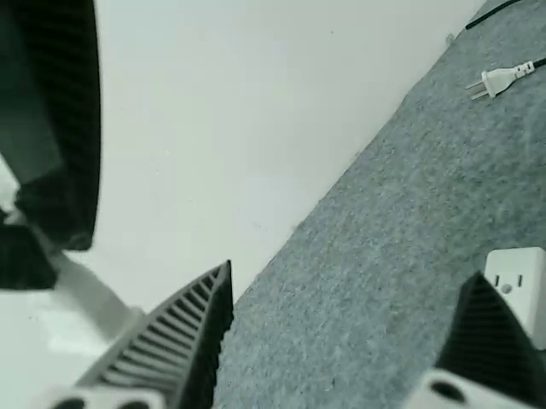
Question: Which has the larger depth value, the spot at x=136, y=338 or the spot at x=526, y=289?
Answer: spot at x=526, y=289

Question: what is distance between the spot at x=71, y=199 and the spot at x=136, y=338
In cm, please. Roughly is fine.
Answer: 3

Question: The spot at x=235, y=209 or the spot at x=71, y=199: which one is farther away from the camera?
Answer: spot at x=235, y=209

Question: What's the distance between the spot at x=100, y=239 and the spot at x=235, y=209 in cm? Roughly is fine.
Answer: 16

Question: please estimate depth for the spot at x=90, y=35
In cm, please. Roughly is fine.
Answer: 8

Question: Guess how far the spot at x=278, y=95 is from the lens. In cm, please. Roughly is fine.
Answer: 46

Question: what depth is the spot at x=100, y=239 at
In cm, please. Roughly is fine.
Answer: 44

